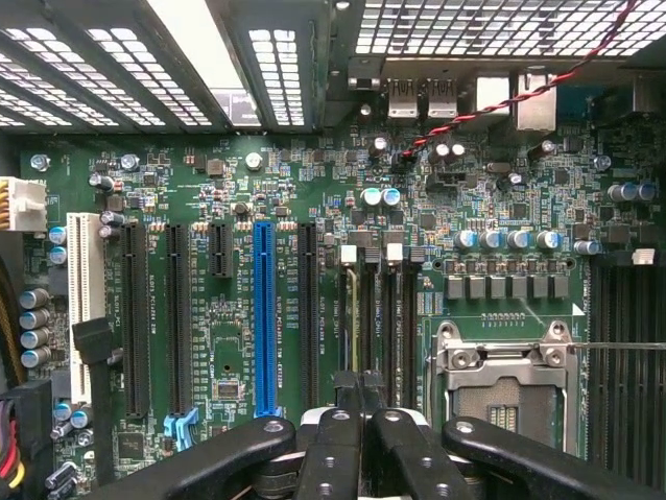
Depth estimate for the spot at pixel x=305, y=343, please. 19.5 cm, roughly.
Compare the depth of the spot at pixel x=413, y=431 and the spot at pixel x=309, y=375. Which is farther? The spot at pixel x=309, y=375 is the farther one.
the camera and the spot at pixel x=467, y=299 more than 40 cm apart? No
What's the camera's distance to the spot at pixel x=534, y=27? Its depth is about 14.2 cm.
